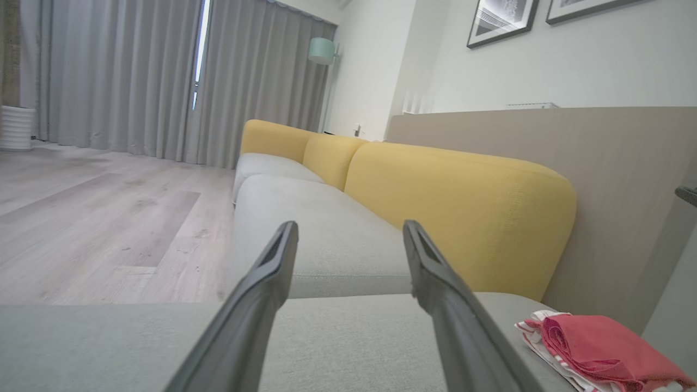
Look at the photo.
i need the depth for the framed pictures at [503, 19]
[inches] about 53.4 inches
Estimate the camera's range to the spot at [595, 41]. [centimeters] about 98.5 centimeters
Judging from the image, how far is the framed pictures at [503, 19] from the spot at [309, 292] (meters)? about 1.686 meters
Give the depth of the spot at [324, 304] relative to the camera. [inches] about 15.8 inches
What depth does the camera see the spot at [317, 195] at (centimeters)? about 116.0 centimeters
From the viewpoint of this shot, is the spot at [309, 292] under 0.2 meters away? no
